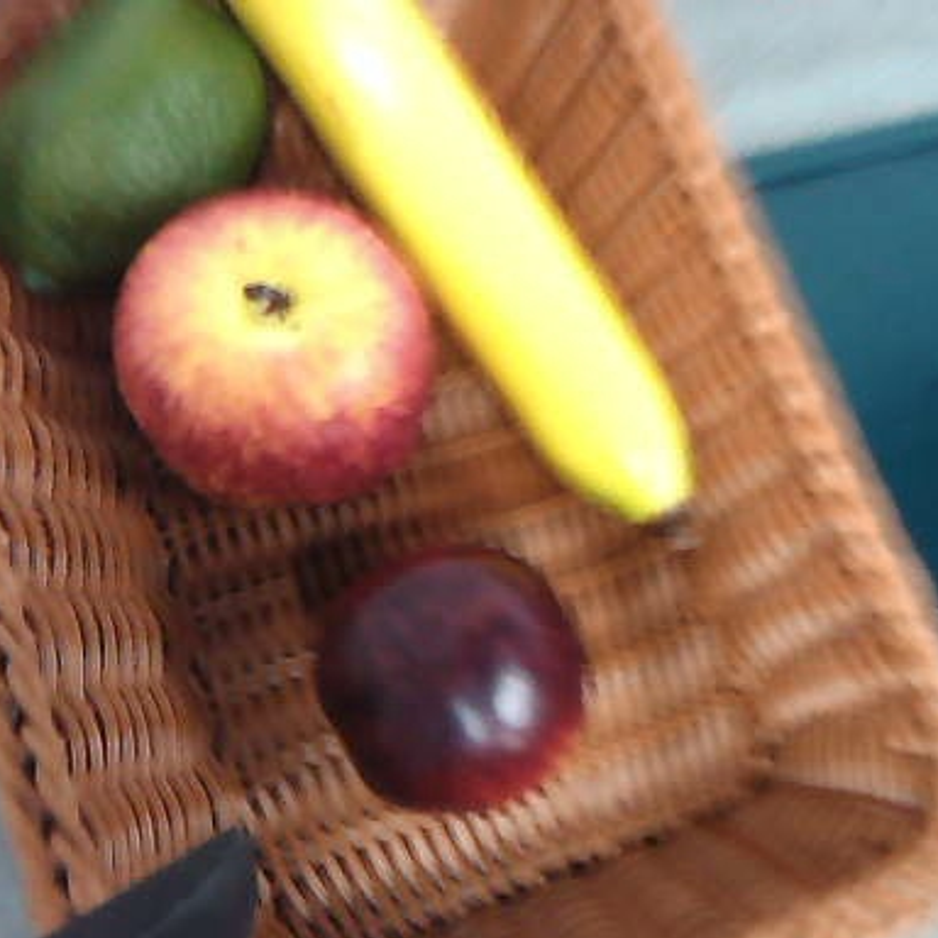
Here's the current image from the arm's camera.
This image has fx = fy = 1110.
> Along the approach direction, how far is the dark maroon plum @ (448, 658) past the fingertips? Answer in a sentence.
In the gripper's forward direction, the gap from the tips to the dark maroon plum @ (448, 658) measures 10.4 cm.
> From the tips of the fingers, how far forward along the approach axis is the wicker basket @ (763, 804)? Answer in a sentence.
The wicker basket @ (763, 804) lies ahead of the gripper tips, along the gripper axis, by 14.1 cm.
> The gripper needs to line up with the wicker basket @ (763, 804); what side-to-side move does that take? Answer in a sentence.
To line the gripper up with the wicker basket @ (763, 804), it needs to move 3.6 cm right.
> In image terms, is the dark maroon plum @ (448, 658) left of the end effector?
Yes
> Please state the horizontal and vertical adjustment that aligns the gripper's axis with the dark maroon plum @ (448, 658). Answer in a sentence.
The alignment correction needed for the dark maroon plum @ (448, 658) in the gripper frame is 3.6 cm left and 2.3 cm down.
